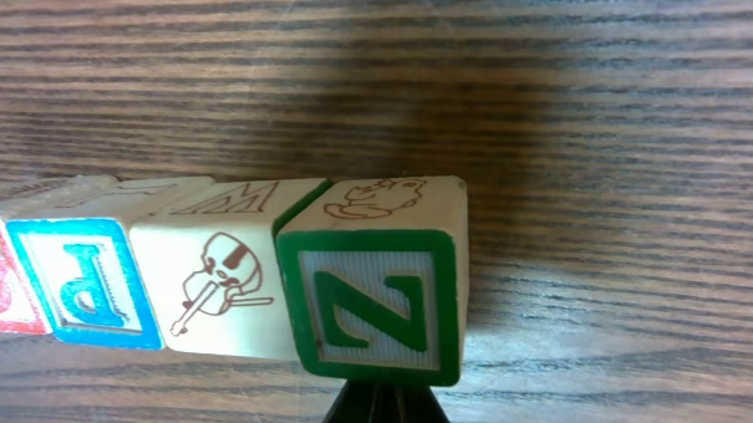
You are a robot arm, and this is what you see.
What's the distance from the claw tips to the pale block @ (69, 237)?
Roughly 71 millimetres.
Which one, up or down in the camera frame, makes the tool point straight at the small wooden block @ (372, 246)?
Up.
